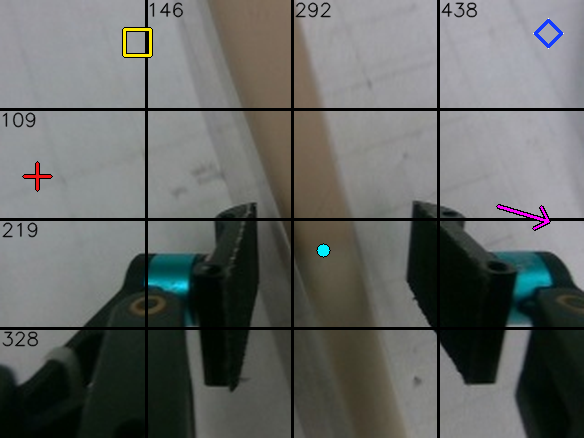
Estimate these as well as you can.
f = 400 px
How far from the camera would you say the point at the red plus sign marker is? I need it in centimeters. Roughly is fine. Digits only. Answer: 11
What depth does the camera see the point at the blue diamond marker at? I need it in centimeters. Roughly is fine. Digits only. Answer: 13
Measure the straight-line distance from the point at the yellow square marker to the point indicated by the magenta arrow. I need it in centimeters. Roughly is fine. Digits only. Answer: 13
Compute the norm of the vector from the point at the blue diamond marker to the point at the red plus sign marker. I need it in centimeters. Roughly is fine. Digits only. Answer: 16
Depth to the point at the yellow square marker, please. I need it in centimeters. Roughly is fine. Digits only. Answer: 12
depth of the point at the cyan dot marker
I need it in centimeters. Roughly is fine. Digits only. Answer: 11
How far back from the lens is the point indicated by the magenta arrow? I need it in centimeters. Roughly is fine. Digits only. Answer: 12
